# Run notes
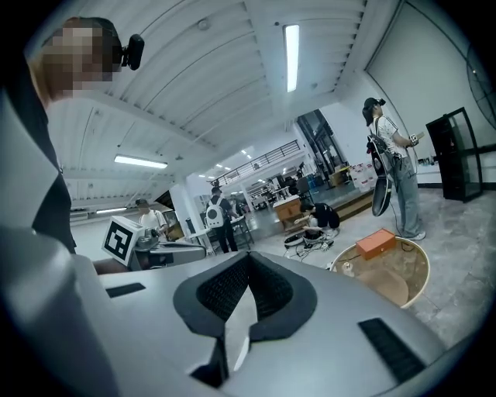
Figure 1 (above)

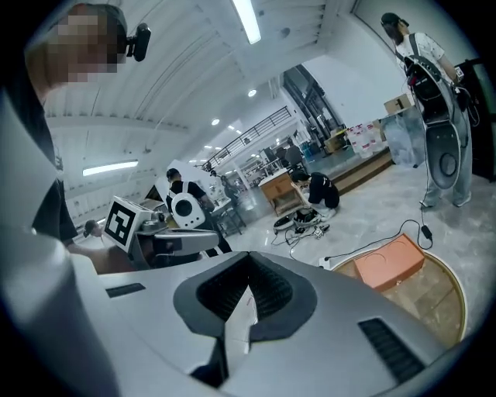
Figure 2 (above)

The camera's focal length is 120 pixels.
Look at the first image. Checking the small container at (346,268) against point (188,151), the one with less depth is the small container at (346,268).
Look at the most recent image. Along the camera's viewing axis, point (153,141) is 2.10 m out.
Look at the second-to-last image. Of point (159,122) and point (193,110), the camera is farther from point (193,110).
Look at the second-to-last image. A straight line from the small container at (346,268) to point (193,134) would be 3.07 m long.
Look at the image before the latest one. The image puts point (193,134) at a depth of 2.28 m.
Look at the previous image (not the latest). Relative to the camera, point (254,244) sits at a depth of 2.94 m.
